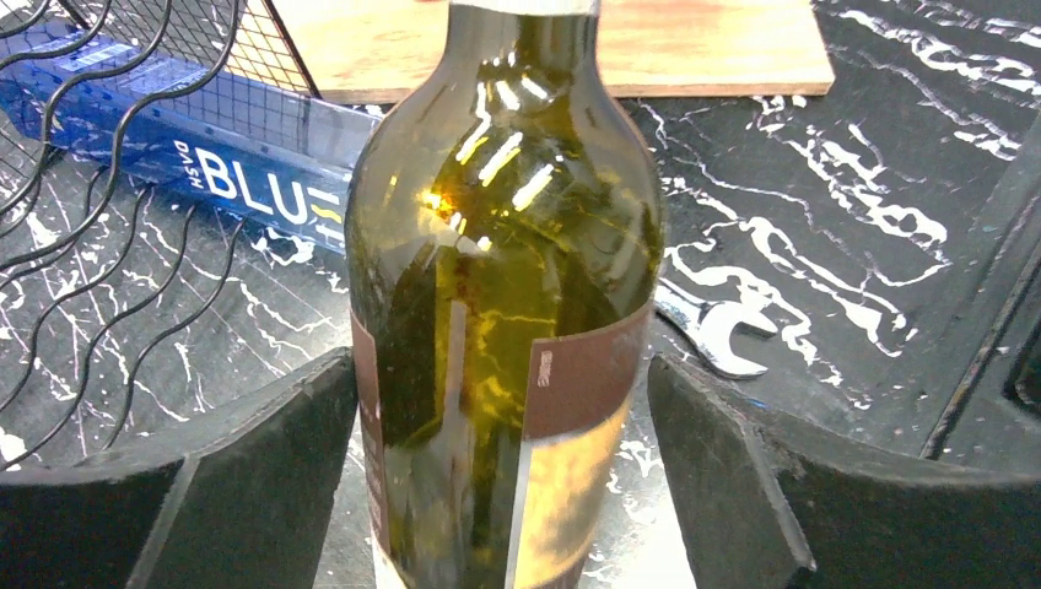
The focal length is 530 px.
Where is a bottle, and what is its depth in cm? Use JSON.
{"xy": [503, 223], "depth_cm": 9.4}
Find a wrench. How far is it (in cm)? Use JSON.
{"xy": [706, 319], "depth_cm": 30.3}
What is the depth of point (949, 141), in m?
0.355
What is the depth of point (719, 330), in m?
0.299
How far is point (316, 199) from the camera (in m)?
0.274
